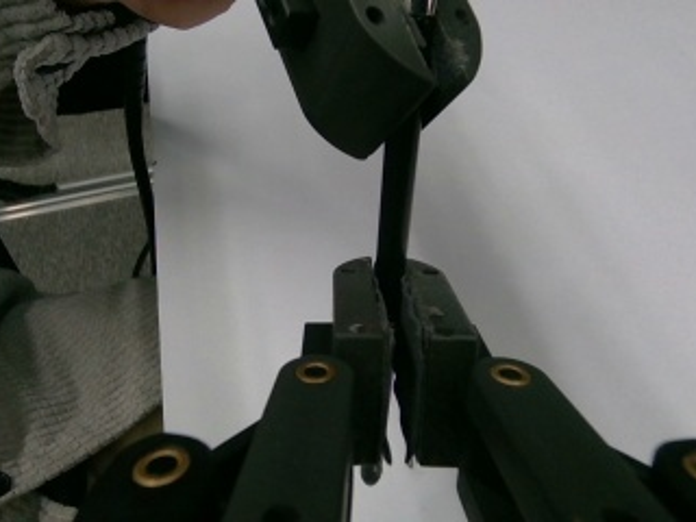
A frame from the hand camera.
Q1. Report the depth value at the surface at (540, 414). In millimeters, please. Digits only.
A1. 61

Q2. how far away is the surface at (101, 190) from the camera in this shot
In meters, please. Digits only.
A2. 1.163

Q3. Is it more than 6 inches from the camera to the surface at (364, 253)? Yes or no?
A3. Yes.

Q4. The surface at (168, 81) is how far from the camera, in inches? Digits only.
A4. 12.8

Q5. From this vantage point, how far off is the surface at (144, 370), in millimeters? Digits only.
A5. 297

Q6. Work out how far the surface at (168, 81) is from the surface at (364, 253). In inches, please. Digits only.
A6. 7.9

